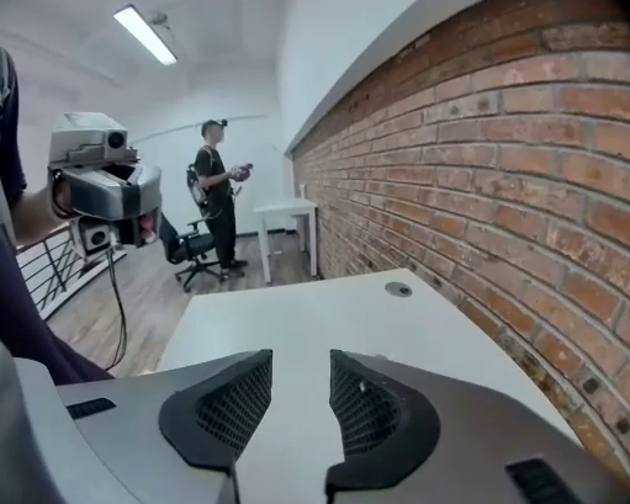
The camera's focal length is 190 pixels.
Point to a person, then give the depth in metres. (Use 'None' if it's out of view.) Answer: column 216, row 196, 1.59m
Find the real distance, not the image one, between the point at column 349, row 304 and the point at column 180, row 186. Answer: approximately 3.68m
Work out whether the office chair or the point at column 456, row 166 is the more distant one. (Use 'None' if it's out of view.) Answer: the office chair
